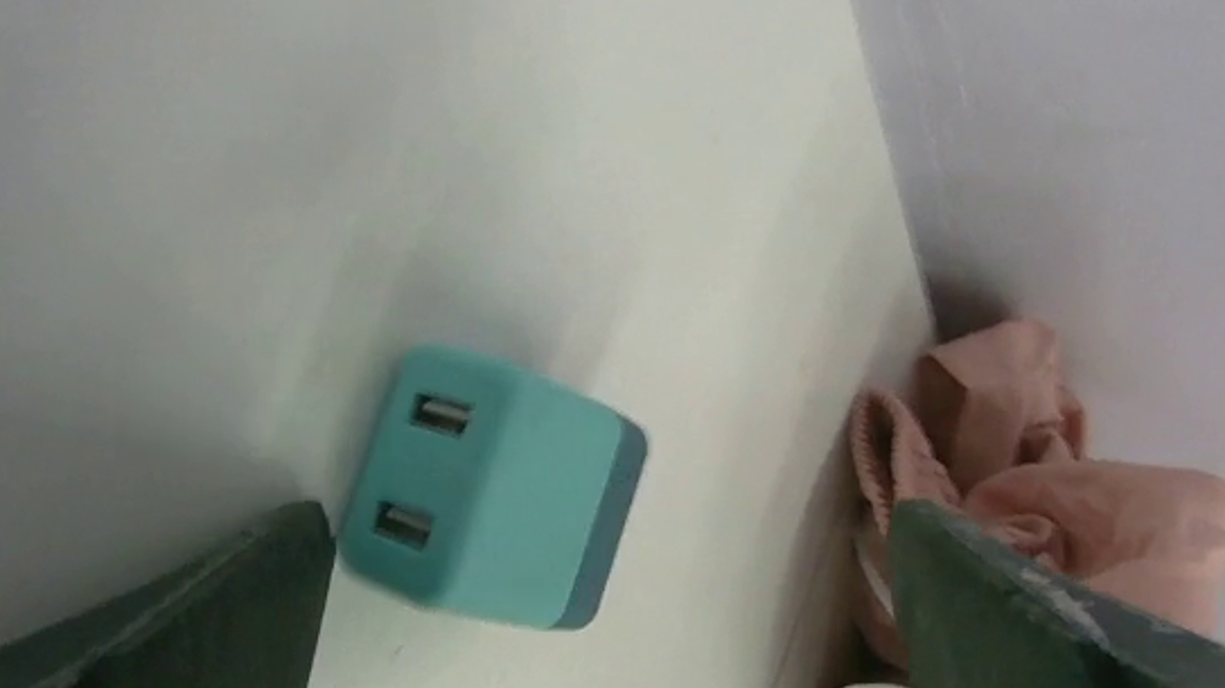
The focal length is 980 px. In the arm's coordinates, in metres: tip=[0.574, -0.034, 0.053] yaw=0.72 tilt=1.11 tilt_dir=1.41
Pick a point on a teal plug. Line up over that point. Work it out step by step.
Teal plug: pixel (492, 495)
Where the gripper would land: (541, 501)
Gap right in the image ≈ -0.010 m
Gap up in the image ≈ 0.004 m
Image right, in the arm's axes = (cos(yaw), sin(yaw)) = (cos(0.72), sin(0.72)) = (0.752, 0.659)
Image up, in the arm's axes = (-sin(yaw), cos(yaw)) = (-0.659, 0.752)
Move = gap right * image right + gap up * image up = -0.010 * (0.752, 0.659) + 0.004 * (-0.659, 0.752) = (-0.010, -0.004) m
Goal = tip + move = (0.574, -0.034) + (-0.010, -0.004) = (0.564, -0.038) m
Distance to move = sqrt((-0.010)^2 + (-0.004)^2) = 0.011 m
Lined up to begin with (within 0.02 m)? 0.011 < 0.02, so yes
